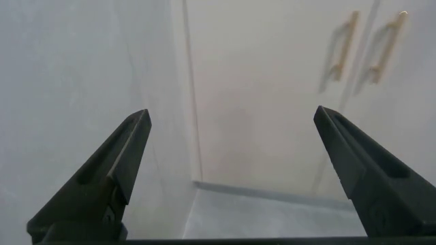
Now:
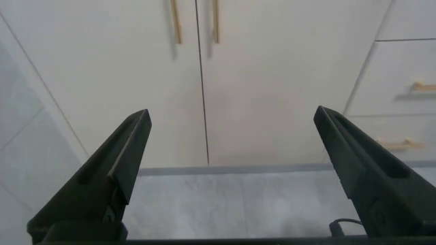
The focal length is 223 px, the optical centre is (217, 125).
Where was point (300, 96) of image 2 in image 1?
out of view
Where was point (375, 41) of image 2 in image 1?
out of view
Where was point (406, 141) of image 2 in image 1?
out of view
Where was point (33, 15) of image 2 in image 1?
[218, 51]
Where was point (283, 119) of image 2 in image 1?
[409, 162]
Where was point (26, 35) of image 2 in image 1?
[204, 65]
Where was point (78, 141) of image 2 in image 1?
[203, 156]
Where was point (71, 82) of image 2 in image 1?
[222, 106]
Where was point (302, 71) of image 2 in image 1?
out of view
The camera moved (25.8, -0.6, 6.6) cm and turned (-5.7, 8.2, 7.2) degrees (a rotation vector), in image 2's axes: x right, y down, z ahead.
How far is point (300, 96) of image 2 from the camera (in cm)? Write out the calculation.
Same point in image 1: out of view, so can't triangulate
Depth ≈ 56.1 cm
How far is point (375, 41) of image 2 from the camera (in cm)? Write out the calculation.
Same point in image 1: out of view, so can't triangulate
Depth ≈ 47.8 cm
